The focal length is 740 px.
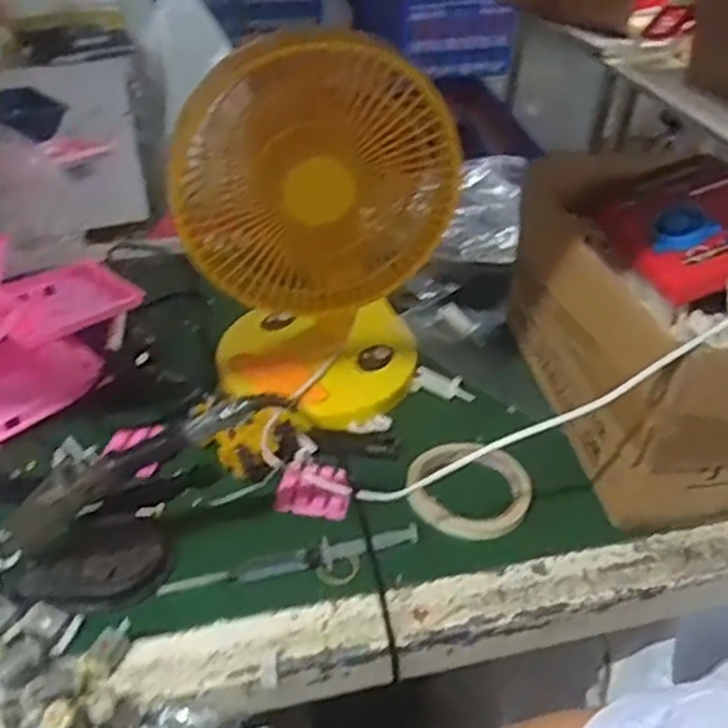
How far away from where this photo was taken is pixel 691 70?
1449mm

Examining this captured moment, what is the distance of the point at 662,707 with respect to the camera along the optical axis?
0.254 meters

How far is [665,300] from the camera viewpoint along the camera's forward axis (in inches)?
24.90

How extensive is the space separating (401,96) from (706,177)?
327mm

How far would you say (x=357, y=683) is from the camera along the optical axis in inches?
19.85

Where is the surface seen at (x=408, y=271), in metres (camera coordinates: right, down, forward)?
(0.037, -0.077, 0.616)

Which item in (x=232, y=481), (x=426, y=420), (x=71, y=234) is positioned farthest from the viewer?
(x=71, y=234)

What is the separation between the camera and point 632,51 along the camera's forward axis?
4.923ft

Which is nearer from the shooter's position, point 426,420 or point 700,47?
point 426,420

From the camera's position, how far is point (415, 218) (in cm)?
59.4

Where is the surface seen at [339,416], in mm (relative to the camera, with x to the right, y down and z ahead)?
(-22, 49, 684)

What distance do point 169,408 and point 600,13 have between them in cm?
148.7

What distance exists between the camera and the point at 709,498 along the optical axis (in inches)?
22.99

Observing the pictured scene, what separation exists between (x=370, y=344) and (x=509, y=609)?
1.031 feet

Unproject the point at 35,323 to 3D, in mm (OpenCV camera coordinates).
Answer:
(-311, -38, 703)

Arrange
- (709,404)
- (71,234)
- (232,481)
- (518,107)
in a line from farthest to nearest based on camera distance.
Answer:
(518,107), (71,234), (232,481), (709,404)

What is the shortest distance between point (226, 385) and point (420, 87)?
327 mm

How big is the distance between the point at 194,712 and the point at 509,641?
22.3 cm

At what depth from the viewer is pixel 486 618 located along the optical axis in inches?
20.03

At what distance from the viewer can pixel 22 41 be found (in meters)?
1.490

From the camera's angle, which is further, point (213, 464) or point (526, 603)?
point (213, 464)

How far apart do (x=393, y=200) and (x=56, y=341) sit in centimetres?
34.6
